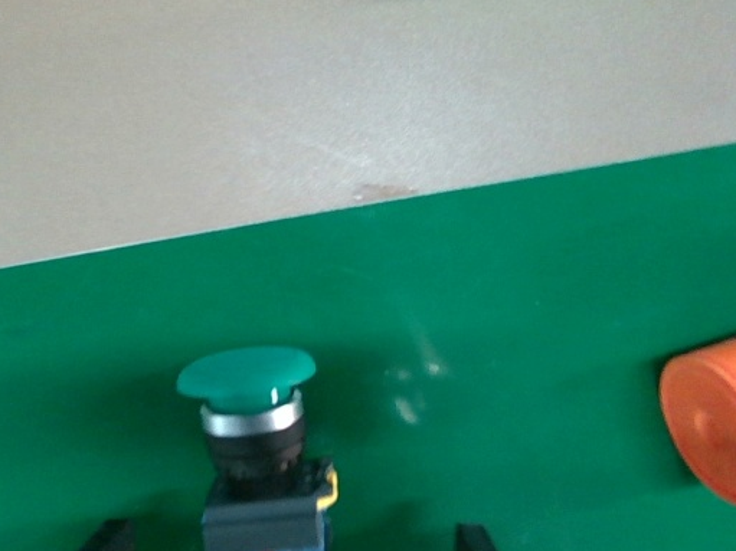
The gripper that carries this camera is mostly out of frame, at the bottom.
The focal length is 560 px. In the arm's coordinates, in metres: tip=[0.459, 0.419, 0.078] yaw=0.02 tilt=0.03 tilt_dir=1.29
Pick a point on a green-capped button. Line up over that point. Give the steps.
Green-capped button: at (241, 380)
Where the gripper would land: (299, 538)
Gap right in the picture ≈ -0.015 m
Gap up in the picture ≈ 0.048 m
Picture right, in the arm's axes = (cos(yaw), sin(yaw)) = (cos(0.02), sin(0.02)) = (1.000, 0.020)
Picture up, in the arm's axes = (-sin(yaw), cos(yaw)) = (-0.020, 1.000)
Move = gap right × picture right + gap up × picture up = -0.015 × (1.000, 0.020) + 0.048 × (-0.020, 1.000) = (-0.016, 0.048) m
Goal = tip + move = (0.459, 0.419) + (-0.016, 0.048) = (0.443, 0.467) m
Distance to move = √((-0.016)² + 0.048²) = 0.051 m
Lined up before the move (within 0.02 m)? 0.051 ≥ 0.02, so no
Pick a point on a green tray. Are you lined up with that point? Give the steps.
Green tray: at (491, 330)
Where the gripper would land: (299, 538)
Gap right in the picture ≈ 0.060 m
Gap up in the picture ≈ 0.060 m
Picture right, in the arm's axes = (cos(yaw), sin(yaw)) = (cos(0.02), sin(0.02)) = (1.000, 0.020)
Picture up, in the arm's axes = (-sin(yaw), cos(yaw)) = (-0.020, 1.000)
Move = gap right × picture right + gap up × picture up = 0.060 × (1.000, 0.020) + 0.060 × (-0.020, 1.000) = (0.059, 0.061) m
Goal = tip + move = (0.459, 0.419) + (0.059, 0.061) = (0.518, 0.480) m
Distance to move = √(0.059² + 0.061²) = 0.085 m
Lined up (within 0.02 m)? 0.085 ≥ 0.02, so no
